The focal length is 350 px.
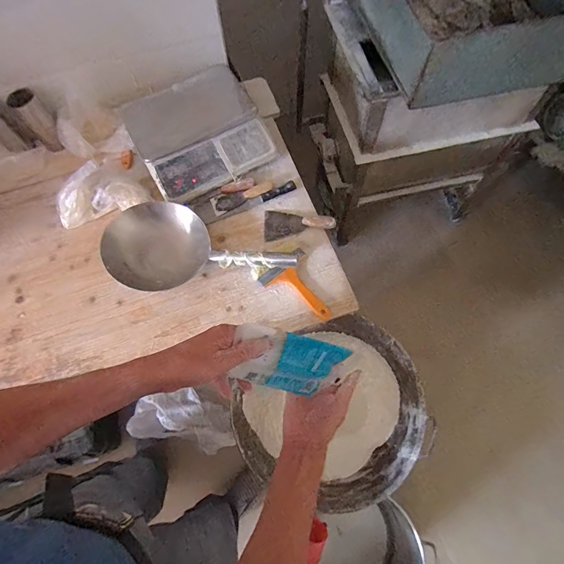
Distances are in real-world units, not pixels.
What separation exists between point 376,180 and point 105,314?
39.97 inches

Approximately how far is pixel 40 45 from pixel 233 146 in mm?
513

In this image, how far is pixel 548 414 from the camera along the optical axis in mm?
1560

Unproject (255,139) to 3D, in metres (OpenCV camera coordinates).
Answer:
(-0.070, -0.368, 0.899)

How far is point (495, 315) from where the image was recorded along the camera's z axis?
5.808 ft

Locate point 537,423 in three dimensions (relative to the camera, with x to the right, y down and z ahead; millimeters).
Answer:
(1149, 635, 1568)

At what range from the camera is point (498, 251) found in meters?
1.901

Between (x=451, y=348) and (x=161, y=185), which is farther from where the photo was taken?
(x=451, y=348)

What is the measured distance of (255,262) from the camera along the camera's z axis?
2.569ft

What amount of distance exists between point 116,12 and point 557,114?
184.6cm

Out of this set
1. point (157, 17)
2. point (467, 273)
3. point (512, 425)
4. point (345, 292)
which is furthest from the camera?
point (467, 273)

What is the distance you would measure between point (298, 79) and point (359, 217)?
613mm

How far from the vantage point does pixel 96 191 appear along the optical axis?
85.7cm

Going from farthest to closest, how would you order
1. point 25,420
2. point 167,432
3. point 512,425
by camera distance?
point 512,425, point 167,432, point 25,420

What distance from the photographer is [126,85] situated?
38.82 inches

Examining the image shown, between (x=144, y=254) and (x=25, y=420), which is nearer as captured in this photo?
(x=25, y=420)

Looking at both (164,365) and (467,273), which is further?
(467,273)

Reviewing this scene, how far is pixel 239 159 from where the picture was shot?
0.897m

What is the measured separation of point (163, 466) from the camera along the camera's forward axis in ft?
3.885

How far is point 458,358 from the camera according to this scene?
1813mm

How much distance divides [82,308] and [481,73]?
1.118 meters

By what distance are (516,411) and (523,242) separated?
33.84 inches

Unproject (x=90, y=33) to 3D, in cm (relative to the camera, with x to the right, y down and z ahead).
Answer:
(-47.3, -61.6, 86.1)
